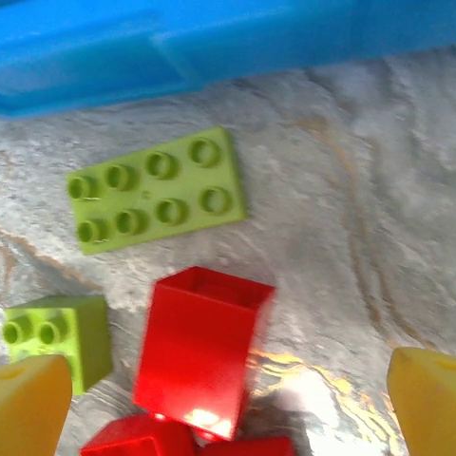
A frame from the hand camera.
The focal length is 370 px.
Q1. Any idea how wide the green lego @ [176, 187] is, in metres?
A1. 0.031m

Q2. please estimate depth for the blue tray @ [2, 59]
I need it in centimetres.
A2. 8.9cm

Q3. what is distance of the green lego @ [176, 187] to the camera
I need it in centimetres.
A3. 12.7cm

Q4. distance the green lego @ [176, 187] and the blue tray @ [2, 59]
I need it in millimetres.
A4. 60mm

